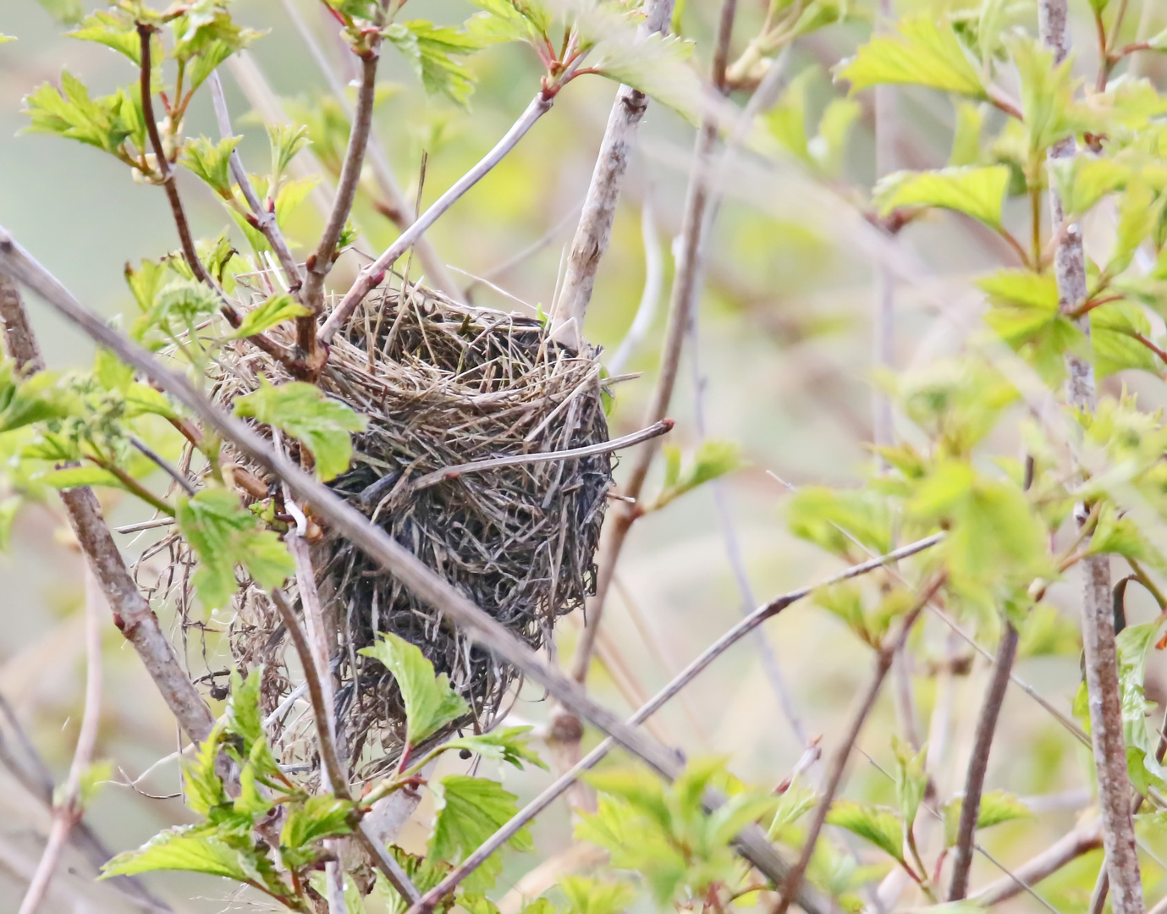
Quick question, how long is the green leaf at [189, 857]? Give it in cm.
approx. 4.1cm
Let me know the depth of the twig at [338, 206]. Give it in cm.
approx. 40.6cm
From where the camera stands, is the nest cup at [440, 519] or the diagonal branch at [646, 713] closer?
the diagonal branch
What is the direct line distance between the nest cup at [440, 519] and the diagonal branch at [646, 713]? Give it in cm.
approx. 12.5cm
